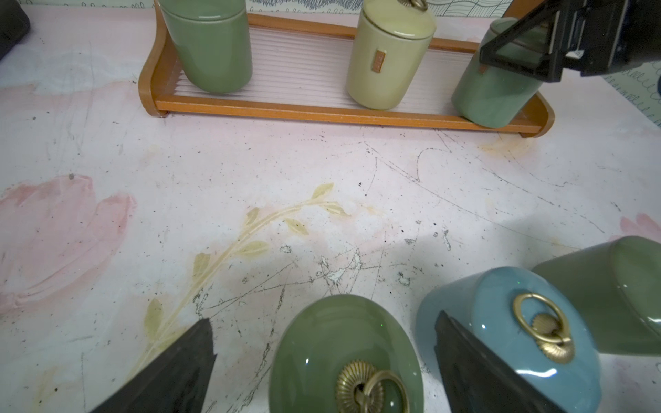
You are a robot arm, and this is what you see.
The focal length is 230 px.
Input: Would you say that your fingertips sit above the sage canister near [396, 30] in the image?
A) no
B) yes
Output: A)
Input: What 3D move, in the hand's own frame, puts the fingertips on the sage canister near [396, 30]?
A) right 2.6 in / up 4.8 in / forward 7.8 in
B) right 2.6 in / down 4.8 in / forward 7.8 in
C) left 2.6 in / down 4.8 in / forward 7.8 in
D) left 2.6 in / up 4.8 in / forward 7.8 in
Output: A)
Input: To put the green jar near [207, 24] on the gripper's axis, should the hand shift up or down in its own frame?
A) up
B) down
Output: A)
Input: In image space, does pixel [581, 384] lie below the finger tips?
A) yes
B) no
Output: A)
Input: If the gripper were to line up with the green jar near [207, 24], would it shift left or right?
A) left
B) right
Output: A)
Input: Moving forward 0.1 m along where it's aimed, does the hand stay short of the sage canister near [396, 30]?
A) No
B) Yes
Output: B)
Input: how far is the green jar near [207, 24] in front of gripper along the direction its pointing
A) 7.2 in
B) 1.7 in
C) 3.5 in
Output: A)
